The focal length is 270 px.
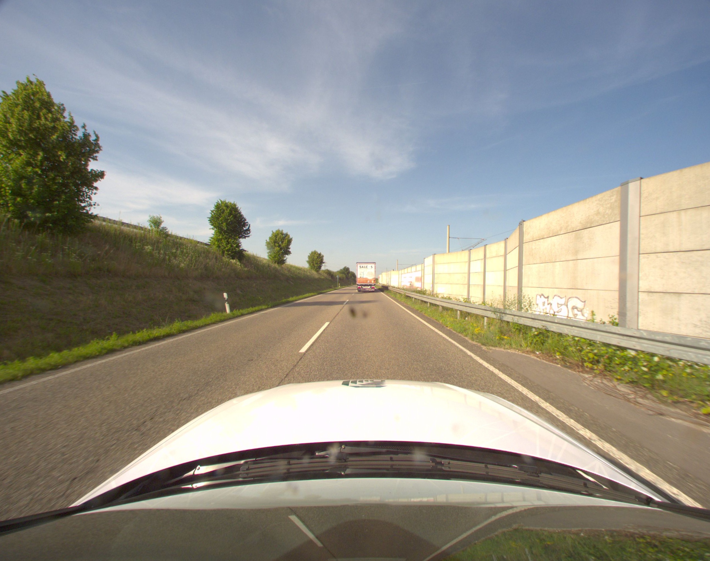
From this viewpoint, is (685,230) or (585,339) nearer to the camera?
(585,339)

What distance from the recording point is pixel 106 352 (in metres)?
5.47

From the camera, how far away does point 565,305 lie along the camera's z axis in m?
9.73

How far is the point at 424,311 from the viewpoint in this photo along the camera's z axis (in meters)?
12.7

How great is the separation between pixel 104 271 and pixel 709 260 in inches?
771

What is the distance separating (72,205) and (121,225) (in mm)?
5877

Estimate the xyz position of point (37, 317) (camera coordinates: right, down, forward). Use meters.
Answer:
(-8.67, 1.02, 7.15)

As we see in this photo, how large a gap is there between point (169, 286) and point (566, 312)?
18.0 meters

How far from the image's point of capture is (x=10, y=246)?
8.94 meters

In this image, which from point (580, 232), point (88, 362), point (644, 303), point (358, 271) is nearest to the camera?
point (88, 362)

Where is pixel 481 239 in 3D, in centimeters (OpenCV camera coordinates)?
(1380, -445, 3024)

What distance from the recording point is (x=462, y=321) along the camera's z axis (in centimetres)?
936

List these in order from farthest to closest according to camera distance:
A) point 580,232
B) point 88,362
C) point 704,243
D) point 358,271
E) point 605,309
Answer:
point 358,271 > point 580,232 > point 605,309 > point 704,243 > point 88,362

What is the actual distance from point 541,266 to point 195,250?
22737 mm

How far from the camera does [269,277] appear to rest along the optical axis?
99.3 ft

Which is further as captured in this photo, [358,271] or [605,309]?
[358,271]

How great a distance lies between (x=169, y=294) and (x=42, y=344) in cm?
680

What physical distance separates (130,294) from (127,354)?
7.64m

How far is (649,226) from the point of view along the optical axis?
6999mm

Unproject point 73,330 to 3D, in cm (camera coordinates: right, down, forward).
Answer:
(-794, 141, 736)

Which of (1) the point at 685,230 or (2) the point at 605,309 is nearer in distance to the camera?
(1) the point at 685,230

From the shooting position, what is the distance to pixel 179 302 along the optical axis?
12840mm

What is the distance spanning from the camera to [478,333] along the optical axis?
7331mm
